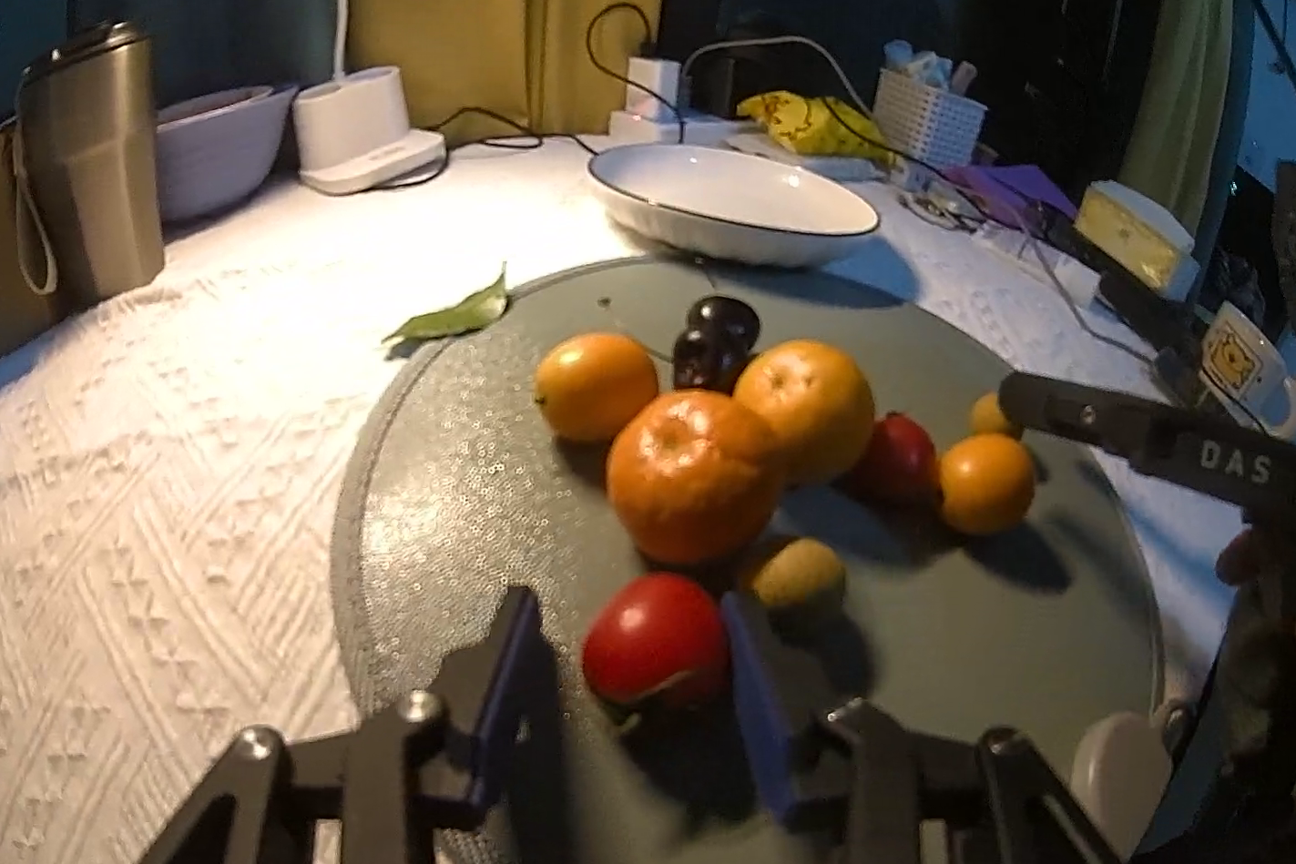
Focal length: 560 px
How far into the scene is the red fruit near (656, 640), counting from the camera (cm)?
about 10.1 centimeters
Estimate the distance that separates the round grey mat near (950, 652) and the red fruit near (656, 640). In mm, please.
about 95 millimeters
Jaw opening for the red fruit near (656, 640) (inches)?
about 1.1 inches
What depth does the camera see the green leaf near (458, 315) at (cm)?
about 21.5 centimeters
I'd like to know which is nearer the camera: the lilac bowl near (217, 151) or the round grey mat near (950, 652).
the round grey mat
